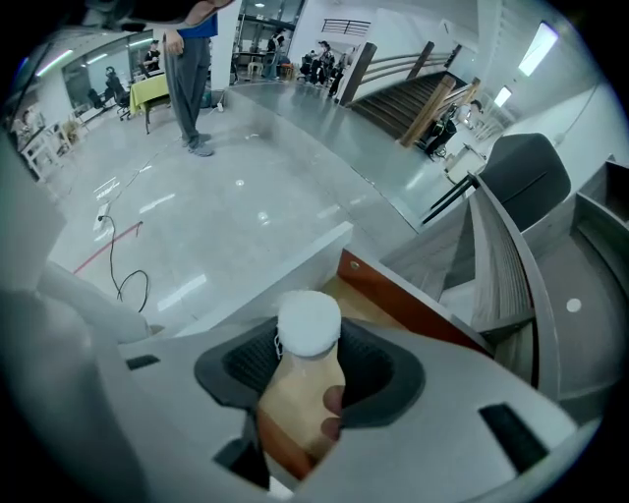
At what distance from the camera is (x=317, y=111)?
4.596 ft

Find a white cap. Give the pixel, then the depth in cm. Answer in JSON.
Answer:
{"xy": [308, 323], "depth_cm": 8.0}

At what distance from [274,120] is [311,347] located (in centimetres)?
162.1

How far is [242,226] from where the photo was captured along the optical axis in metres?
0.765

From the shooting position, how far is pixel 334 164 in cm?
92.8

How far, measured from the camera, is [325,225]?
0.934m

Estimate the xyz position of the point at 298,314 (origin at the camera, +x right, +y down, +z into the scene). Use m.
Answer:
(-0.009, 0.041, 0.083)

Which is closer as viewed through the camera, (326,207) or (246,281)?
(246,281)

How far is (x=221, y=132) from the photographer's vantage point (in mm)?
1152

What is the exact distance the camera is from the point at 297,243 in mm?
816

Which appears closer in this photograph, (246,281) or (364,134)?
(246,281)

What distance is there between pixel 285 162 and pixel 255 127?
2.489 feet

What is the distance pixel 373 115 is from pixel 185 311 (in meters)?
3.389

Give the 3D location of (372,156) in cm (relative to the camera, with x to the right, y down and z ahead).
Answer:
(50.4, -77.0, 109.6)

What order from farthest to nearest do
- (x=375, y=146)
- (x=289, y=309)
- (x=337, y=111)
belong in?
(x=337, y=111) > (x=375, y=146) > (x=289, y=309)

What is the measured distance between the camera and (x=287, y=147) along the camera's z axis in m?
1.154

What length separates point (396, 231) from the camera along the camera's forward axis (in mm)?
837

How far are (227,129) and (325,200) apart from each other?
4.548 feet
